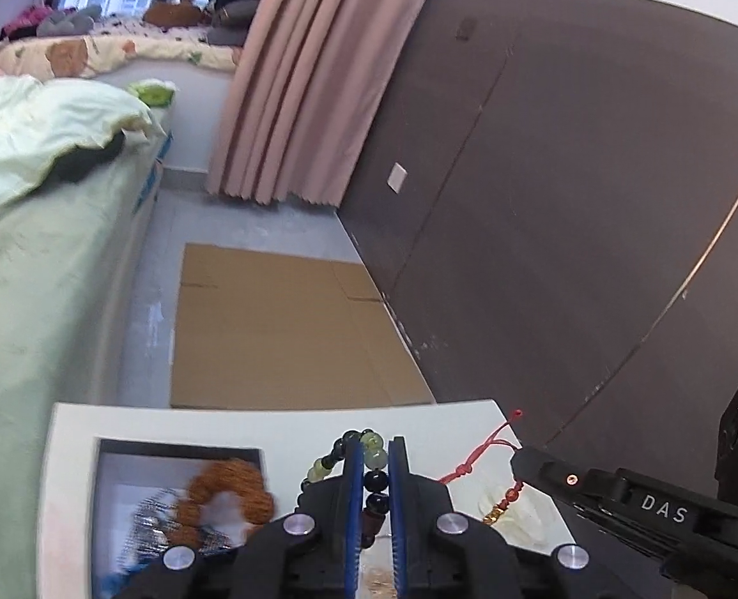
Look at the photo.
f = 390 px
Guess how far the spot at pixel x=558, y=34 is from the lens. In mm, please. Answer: 757
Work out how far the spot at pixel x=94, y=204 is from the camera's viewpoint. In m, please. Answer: 0.49
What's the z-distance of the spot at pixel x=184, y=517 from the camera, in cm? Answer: 20
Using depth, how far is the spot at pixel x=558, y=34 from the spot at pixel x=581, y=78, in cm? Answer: 18
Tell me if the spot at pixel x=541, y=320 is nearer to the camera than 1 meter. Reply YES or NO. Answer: YES
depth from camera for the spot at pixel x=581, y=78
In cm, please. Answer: 71
